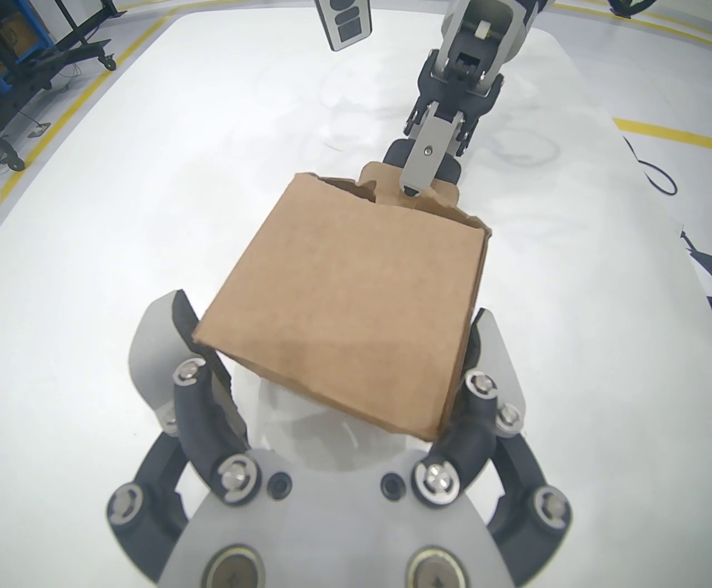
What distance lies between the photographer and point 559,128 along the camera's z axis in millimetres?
259

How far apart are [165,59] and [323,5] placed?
30.7cm

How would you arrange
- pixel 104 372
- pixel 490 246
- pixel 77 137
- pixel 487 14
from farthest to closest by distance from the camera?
pixel 77 137 > pixel 490 246 > pixel 104 372 > pixel 487 14

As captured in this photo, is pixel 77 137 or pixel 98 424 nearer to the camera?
pixel 98 424

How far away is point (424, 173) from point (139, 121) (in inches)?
12.06

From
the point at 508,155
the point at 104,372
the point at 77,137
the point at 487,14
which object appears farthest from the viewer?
the point at 77,137

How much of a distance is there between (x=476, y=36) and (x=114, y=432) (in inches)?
12.25

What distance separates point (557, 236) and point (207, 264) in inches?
10.62

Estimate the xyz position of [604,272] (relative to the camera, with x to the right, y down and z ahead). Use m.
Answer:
(0.198, -0.020, 0.188)

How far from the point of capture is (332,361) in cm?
8.3

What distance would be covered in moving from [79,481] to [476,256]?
237mm

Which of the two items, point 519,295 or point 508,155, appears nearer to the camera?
point 519,295

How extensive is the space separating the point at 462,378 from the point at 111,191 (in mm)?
308

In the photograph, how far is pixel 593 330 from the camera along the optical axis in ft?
0.555

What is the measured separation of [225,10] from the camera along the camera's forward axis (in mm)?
395

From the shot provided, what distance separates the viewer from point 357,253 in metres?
0.100

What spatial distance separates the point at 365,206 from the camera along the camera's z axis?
0.111 m

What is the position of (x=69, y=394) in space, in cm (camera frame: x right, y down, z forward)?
(-17.1, 6.0, 15.6)

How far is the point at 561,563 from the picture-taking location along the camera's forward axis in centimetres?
11.7

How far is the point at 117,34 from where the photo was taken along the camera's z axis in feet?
6.293

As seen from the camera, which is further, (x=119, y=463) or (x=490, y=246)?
(x=490, y=246)

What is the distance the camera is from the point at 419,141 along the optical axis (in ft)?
0.561

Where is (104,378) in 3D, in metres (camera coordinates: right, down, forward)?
(-0.149, 0.051, 0.161)
